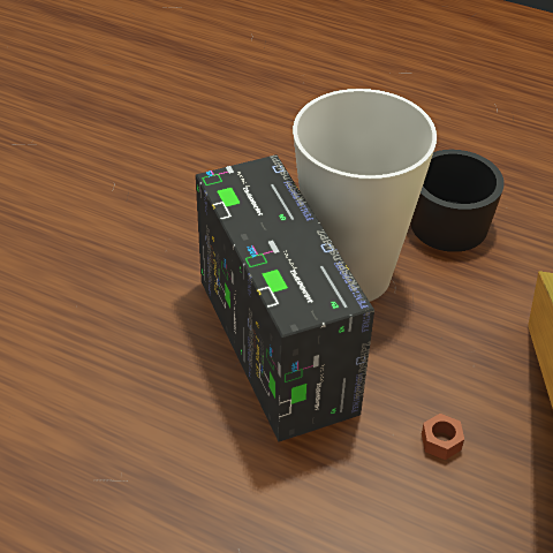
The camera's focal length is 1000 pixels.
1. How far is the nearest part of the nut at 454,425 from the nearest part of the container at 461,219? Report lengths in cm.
Approx. 13 cm.
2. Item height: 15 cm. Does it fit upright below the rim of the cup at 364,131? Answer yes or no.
No.
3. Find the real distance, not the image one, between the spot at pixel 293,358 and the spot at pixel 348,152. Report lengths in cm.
Approx. 15 cm.
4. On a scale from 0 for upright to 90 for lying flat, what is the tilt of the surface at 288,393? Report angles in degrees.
Approx. 0°.
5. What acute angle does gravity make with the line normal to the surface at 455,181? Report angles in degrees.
Approx. 85°.
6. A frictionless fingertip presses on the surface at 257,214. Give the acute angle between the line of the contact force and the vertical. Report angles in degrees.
Approx. 0°.
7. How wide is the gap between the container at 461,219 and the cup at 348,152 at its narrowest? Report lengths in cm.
Approx. 2 cm.
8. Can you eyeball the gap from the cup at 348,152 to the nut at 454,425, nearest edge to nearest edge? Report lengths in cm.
Approx. 9 cm.
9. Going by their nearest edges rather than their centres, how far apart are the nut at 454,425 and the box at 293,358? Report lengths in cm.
Approx. 3 cm.
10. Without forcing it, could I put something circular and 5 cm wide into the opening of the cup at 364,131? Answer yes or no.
Yes.
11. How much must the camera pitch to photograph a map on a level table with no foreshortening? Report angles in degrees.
Approx. 44°.
